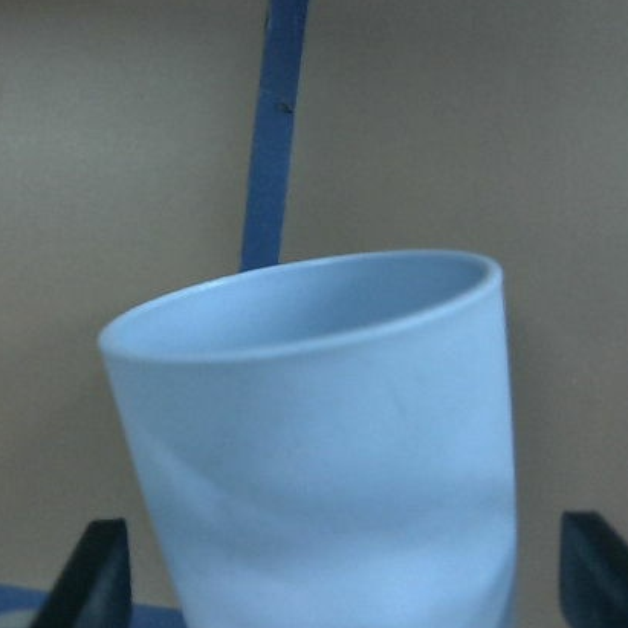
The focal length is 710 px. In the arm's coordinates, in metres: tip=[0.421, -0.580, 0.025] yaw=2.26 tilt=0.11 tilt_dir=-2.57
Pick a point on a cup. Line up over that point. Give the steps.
Cup: pixel (317, 411)
Where the gripper would land: (339, 530)
Gap right in the picture ≈ -0.005 m
Gap up in the picture ≈ 0.031 m
Picture right, in the arm's axes = (cos(yaw), sin(yaw)) = (cos(2.26), sin(2.26)) = (-0.636, 0.772)
Picture up, in the arm's axes = (-sin(yaw), cos(yaw)) = (-0.772, -0.636)
Move = gap right · picture right + gap up · picture up = -0.005 · (-0.636, 0.772) + 0.031 · (-0.772, -0.636) = (-0.021, -0.024) m
New position = tip + move = (0.421, -0.580) + (-0.021, -0.024) = (0.400, -0.604) m
Length of the move = √((-0.021)² + (-0.024)²) = 0.032 m
Lined up already (within 0.02 m)? 0.032 ≥ 0.02, so no
